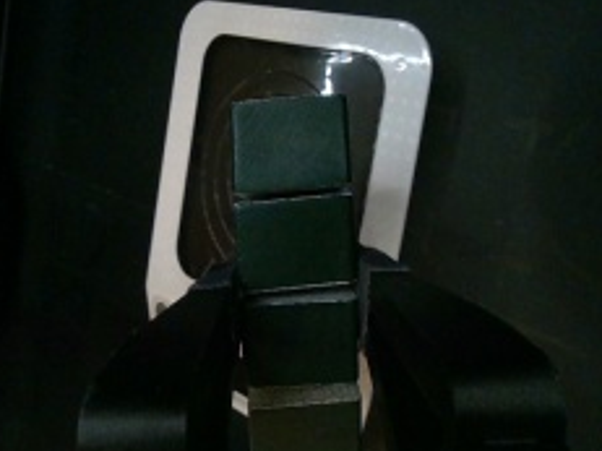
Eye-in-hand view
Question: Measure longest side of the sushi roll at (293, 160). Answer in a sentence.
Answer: It measures roughly 3.5 centimetres.

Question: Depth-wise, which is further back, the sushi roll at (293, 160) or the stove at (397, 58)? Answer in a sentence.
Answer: The stove is more distant.

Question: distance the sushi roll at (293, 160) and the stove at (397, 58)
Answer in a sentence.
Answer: I get 10.6 centimetres.

